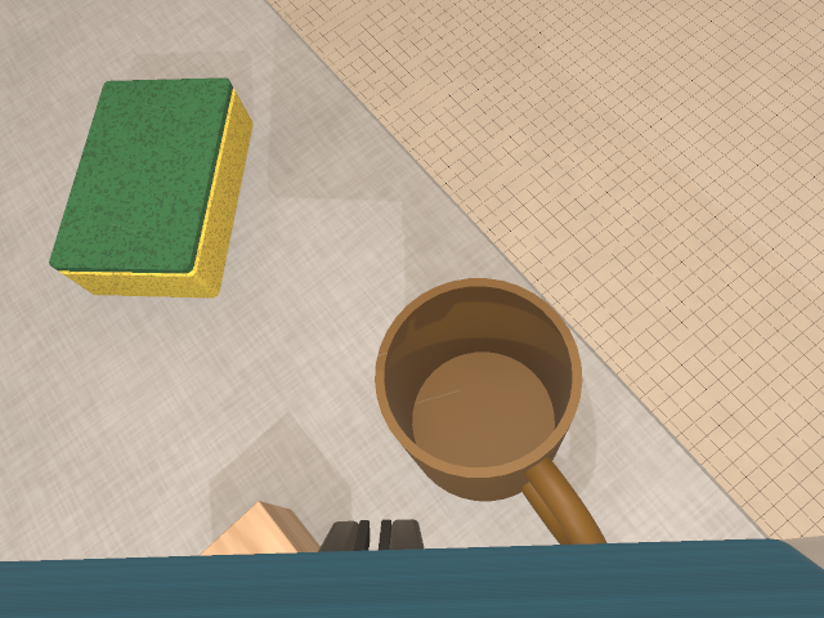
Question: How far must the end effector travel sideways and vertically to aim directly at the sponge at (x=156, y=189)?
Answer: You'd go 4.3 inches to the left and 3.7 inches up.

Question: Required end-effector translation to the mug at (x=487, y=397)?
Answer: 1.6 inches to the right, 0.2 inches up and 5.0 inches forward from the fingertips.

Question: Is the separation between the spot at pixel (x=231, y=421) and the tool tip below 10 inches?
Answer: Yes

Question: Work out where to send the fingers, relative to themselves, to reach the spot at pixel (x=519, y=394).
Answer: 2.1 inches to the right, 0.2 inches up and 4.9 inches forward from the fingertips.

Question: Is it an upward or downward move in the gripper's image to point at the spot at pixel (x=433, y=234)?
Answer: Nudge it up.

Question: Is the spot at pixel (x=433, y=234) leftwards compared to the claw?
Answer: No

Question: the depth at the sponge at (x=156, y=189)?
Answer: The sponge at (x=156, y=189) sits about 11.7 inches away.

